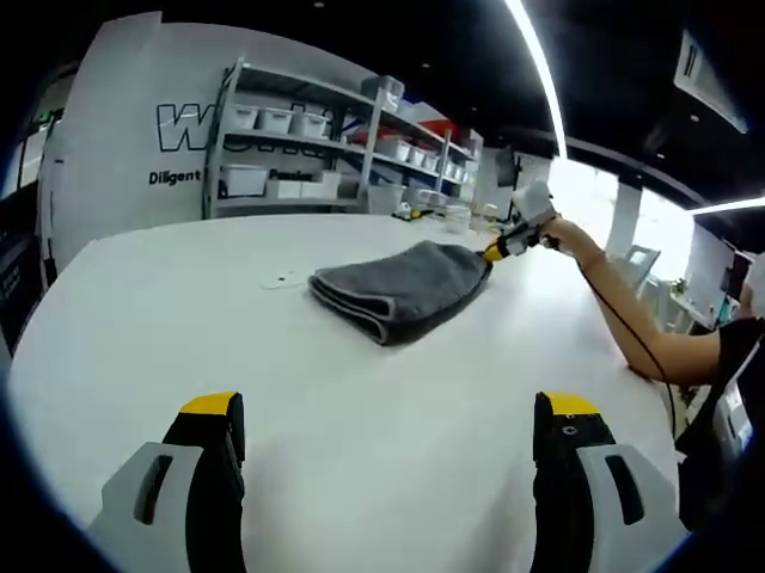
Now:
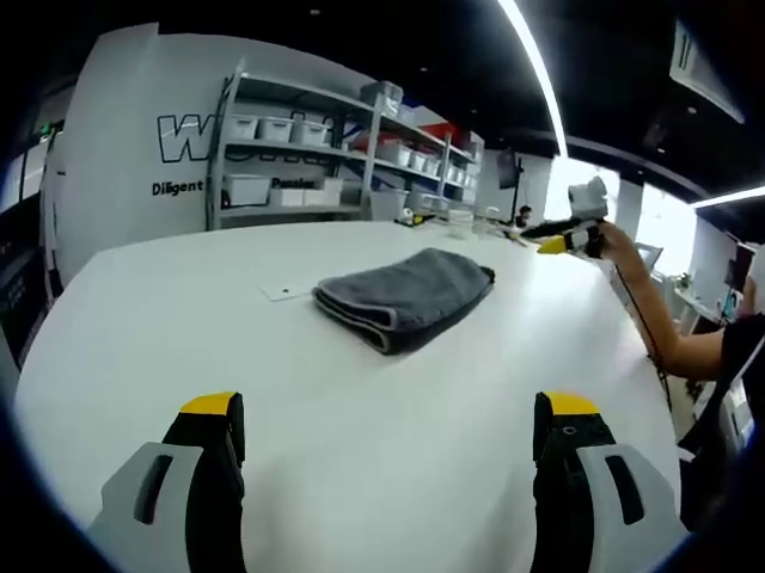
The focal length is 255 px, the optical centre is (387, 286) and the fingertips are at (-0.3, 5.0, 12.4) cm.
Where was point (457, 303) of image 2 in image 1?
[455, 295]
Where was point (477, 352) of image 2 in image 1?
[475, 346]
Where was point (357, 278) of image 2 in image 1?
[355, 269]
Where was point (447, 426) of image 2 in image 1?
[445, 421]
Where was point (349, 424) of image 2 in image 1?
[346, 416]
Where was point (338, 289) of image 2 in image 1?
[336, 279]
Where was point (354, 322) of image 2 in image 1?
[351, 312]
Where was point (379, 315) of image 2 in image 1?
[377, 304]
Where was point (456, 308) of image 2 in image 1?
[453, 300]
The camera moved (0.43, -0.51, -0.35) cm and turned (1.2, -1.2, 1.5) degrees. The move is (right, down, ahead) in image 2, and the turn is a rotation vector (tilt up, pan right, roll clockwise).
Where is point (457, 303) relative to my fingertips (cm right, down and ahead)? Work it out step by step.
In image 1: (455, 295)
Lens distortion: small
With the camera's turn undone = (455, 295) rotated by (-1.2, 1.2, -1.5) degrees = (461, 299)
Disparity in x = 461 − 457 = 4 px, too small to triangulate
Depth by eye ≈ 34.2 cm
Right of the camera ≈ 9.7 cm
Down from the camera ≈ 2.4 cm
Offset = (right, down, depth) − fingertips = (9.7, 2.4, 34.2) − (-0.3, 5.0, 12.4) = (10.0, -2.6, 21.8) cm
Would the fingertips close on that exact spot? no
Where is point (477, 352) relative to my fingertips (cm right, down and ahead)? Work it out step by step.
In image 1: (475, 346)
Lens distortion: small
With the camera's turn undone = (475, 346) rotated by (-1.2, 1.2, -1.5) degrees = (483, 350)
Disparity in x = 483 − 477 = 6 px, too small to triangulate
Depth by eye ≈ 28.1 cm
Right of the camera ≈ 10.7 cm
Down from the camera ≈ 7.8 cm
Offset = (right, down, depth) − fingertips = (10.7, 7.8, 28.1) − (-0.3, 5.0, 12.4) = (11.0, 2.8, 15.7) cm
Would the fingertips close on that exact spot? no
